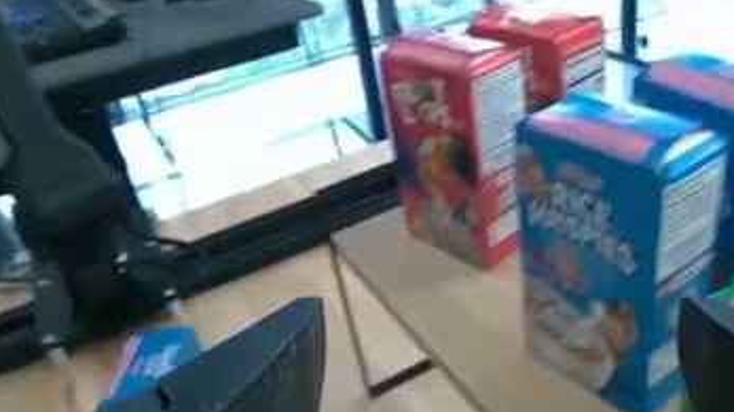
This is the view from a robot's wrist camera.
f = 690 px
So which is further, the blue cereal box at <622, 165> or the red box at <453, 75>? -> red box
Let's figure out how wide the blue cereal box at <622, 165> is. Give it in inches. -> 3.1
